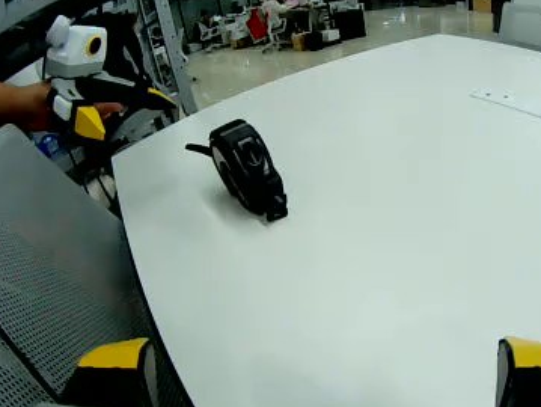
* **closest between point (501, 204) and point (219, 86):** point (501, 204)
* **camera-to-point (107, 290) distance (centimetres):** 27.3
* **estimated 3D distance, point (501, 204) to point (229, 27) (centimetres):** 595.6
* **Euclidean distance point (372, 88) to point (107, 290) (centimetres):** 55.1
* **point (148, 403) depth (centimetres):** 7.9
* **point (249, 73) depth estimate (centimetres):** 375.4
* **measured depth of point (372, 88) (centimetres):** 56.5
